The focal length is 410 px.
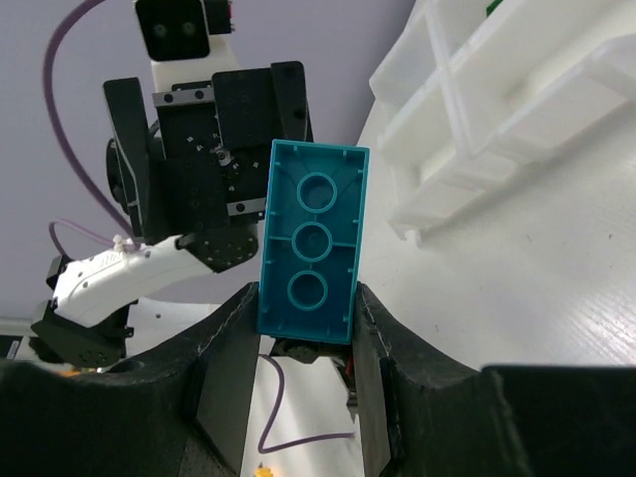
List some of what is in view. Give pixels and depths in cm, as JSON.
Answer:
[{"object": "teal lego", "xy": [311, 254], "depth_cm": 13.2}]

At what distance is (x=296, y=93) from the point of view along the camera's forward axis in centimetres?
26.1

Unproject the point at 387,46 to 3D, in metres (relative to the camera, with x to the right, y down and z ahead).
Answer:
(0.128, -0.355, 0.746)

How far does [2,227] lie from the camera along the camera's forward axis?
27.95 inches

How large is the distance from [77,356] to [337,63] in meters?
0.62

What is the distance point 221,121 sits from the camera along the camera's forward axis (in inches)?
10.36

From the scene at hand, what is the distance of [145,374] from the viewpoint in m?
0.07

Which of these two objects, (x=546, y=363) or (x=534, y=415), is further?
(x=546, y=363)

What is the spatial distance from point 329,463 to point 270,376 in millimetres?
326

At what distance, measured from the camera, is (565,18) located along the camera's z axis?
38.0cm

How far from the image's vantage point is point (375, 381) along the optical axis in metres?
0.07

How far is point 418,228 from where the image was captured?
0.54 metres

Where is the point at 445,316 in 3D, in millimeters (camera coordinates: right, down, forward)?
(155, 94, 491)

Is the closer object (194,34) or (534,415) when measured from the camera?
(534,415)

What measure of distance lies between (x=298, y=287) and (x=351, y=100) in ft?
2.32

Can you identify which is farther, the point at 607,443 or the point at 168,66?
the point at 168,66

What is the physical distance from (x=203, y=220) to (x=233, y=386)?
190 millimetres

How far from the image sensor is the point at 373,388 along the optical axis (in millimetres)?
73
